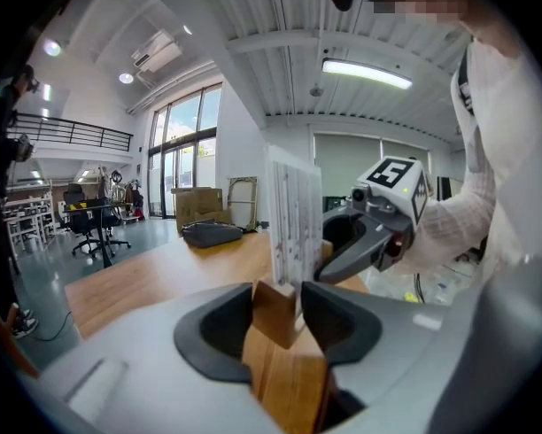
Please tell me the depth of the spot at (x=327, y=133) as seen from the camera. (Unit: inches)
approx. 105.6 in
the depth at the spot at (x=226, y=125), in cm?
approx. 296.5 cm
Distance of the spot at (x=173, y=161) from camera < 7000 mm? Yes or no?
yes
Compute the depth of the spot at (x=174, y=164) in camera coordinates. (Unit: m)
approx. 3.704 m
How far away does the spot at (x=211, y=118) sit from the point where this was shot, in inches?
approx. 126.8 in
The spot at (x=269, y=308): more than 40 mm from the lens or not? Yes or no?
yes
